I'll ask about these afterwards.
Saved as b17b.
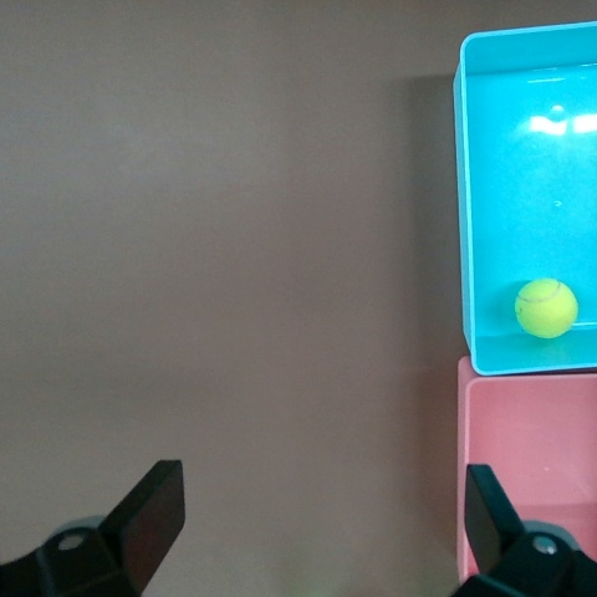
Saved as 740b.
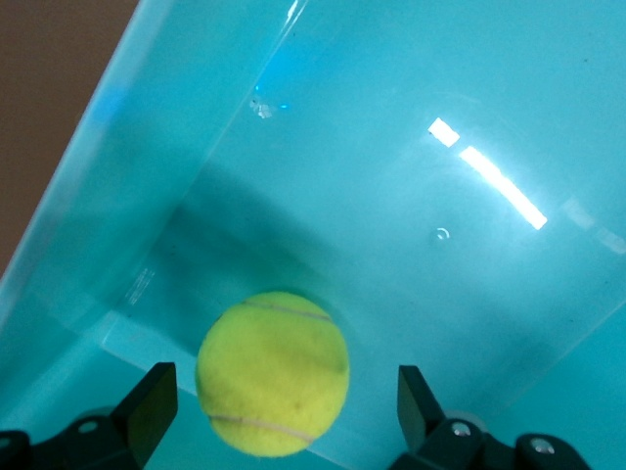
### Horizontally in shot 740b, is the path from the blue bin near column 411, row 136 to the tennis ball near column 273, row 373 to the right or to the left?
left

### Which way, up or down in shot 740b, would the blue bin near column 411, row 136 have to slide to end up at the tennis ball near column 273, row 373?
down

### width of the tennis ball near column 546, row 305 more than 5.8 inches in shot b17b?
no

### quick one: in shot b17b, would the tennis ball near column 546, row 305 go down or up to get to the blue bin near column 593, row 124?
up

